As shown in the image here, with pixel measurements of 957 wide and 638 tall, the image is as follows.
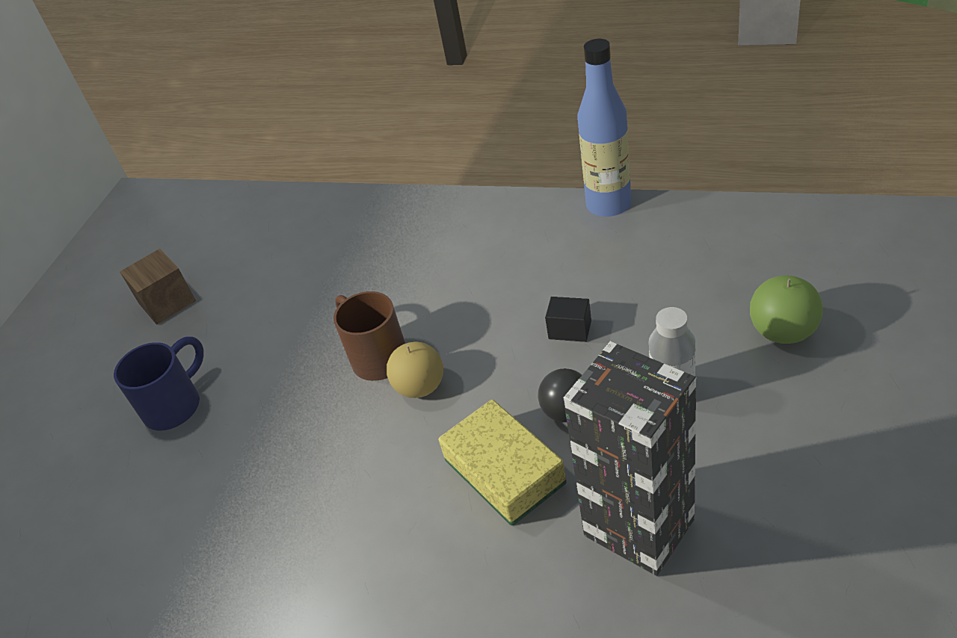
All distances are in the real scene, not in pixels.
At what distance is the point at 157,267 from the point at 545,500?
60.5 centimetres

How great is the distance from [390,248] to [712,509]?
562 millimetres

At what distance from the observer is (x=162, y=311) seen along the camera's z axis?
1181 millimetres

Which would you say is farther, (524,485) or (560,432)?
(560,432)

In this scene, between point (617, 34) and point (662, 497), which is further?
point (617, 34)

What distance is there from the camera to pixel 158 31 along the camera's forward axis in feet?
12.744

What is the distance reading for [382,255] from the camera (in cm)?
120.8

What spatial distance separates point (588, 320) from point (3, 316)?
0.797 meters

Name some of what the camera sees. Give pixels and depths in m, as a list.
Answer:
- bottle (603, 136): 1.101 m
- sponge (503, 462): 0.896 m

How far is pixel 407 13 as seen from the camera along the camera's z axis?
3.632 m

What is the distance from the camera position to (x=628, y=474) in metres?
0.736

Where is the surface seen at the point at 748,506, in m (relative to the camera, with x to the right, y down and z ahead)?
(0.256, 0.178, 0.861)

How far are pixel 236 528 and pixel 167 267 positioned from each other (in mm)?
394

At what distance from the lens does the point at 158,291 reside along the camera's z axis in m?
1.162

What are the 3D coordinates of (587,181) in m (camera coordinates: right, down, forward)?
(0.140, -0.177, 1.167)

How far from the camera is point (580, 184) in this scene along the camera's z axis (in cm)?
268.1

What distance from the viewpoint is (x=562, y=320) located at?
102.5cm

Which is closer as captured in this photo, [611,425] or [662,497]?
[611,425]
